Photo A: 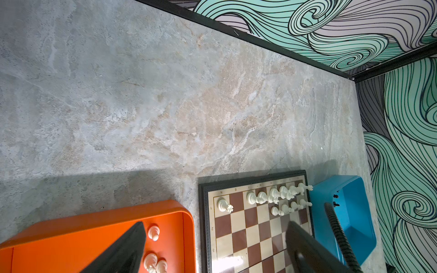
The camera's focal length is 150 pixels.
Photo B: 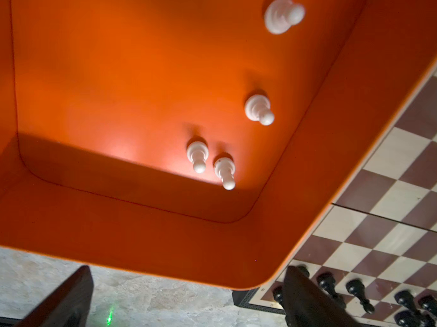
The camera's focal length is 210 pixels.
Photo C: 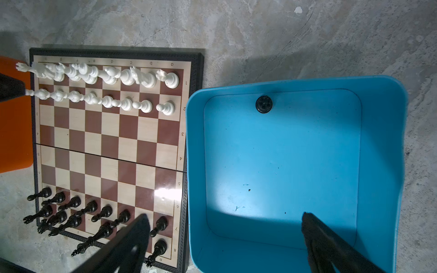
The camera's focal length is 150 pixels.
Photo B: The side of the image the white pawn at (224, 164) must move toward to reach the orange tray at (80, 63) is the left.
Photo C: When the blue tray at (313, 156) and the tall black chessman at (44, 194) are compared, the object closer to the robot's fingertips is the blue tray.
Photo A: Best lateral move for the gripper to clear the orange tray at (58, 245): right.
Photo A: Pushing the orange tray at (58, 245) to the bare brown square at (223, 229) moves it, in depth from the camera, farther
